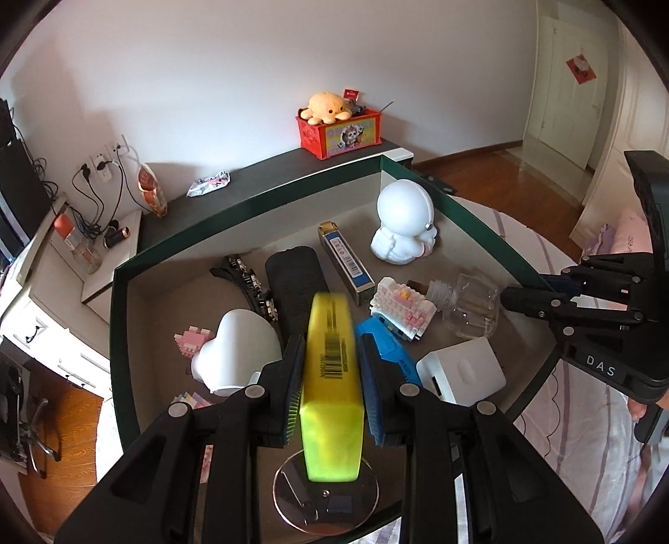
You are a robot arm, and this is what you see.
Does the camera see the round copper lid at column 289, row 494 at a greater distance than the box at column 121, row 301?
no
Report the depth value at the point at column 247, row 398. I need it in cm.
7.3
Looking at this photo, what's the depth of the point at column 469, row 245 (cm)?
18.6
